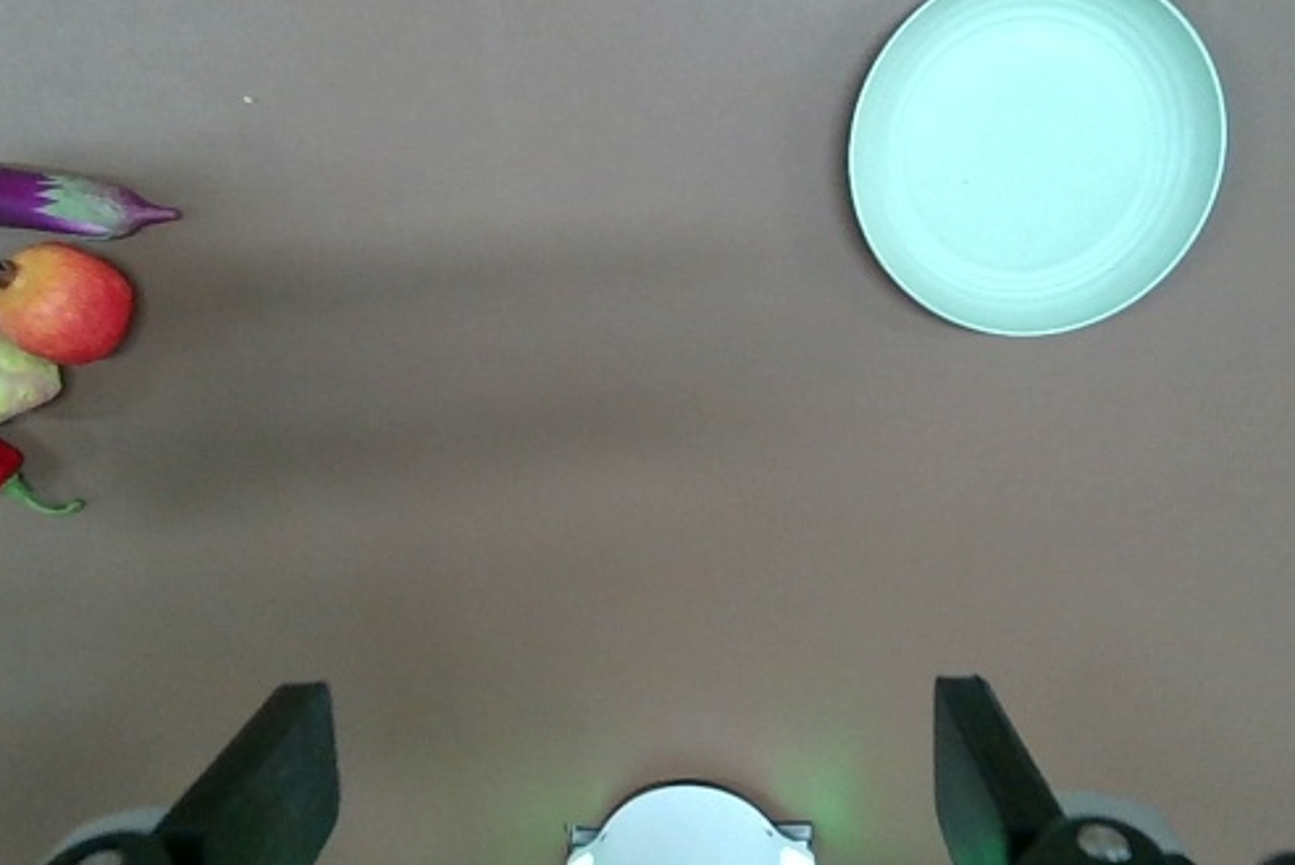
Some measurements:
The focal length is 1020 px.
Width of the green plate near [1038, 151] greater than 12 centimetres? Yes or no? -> yes
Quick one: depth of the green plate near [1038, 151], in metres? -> 0.622
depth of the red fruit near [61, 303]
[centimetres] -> 62.3
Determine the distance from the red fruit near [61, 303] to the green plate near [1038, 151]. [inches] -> 24.0
